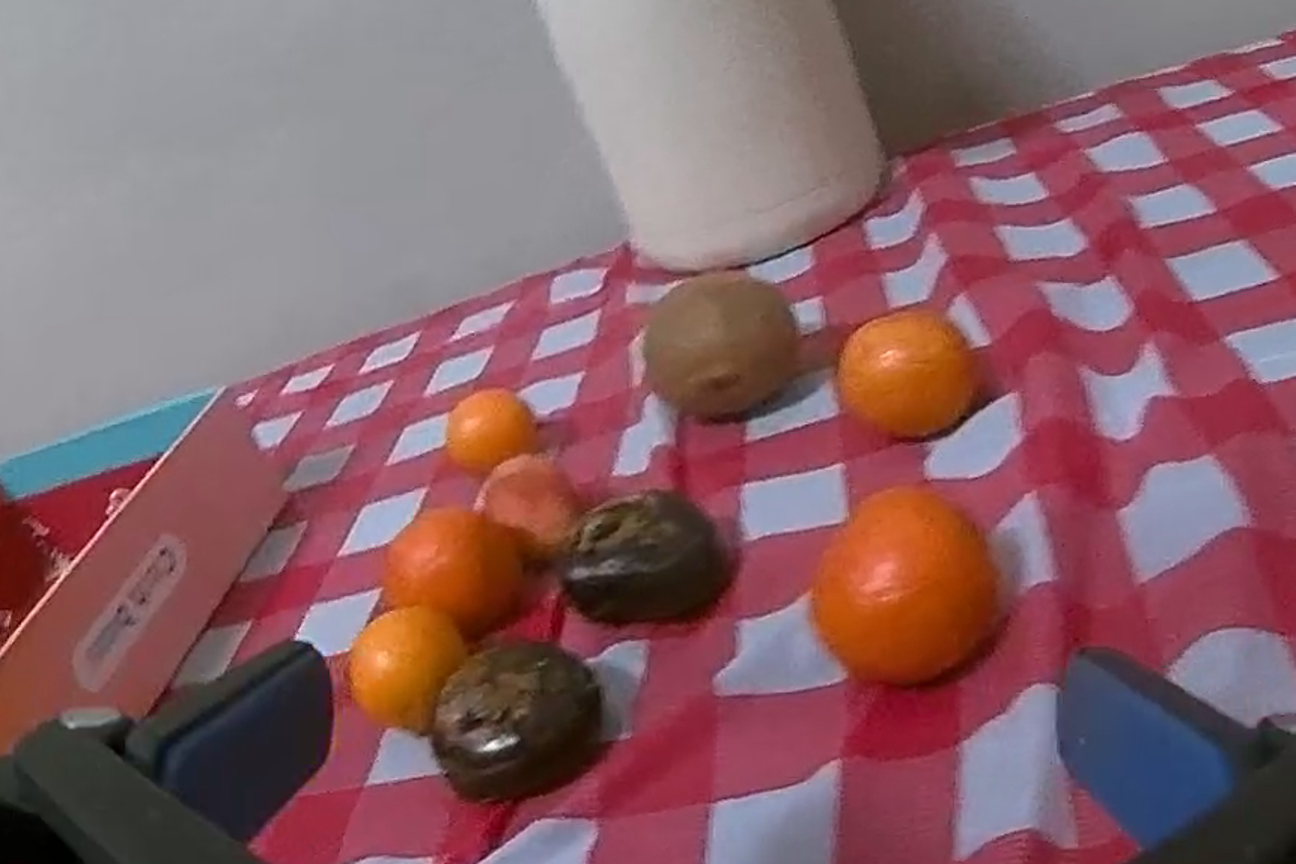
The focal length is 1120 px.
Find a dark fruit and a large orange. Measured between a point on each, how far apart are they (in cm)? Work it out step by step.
Dark fruit: at (648, 560), depth ≈ 27.2 cm
Large orange: at (906, 593), depth ≈ 21.4 cm
Offset in the image plane ≈ 5.3 cm
Depth offset = 27.2 - 21.4 = 5.8 cm
Straight-line distance = √(offset in the image plane² + depth offset²) = √(5.3² + 5.8²) = 7.9 cm
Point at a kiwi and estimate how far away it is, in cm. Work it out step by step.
Pixel: (723, 342)
Edges: (643, 346), (800, 346)
Apparent size = 800 - 643 = 157 px
Real size ≈ 5.1 cm
Depth = focal length × real size / apparent size = 1120 × 5.1 / 157 = 36.4 cm
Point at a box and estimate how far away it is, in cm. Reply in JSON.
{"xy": [79, 566], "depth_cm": 31.1}
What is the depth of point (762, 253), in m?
0.481
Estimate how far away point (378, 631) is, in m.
0.272
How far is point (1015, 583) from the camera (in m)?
0.232
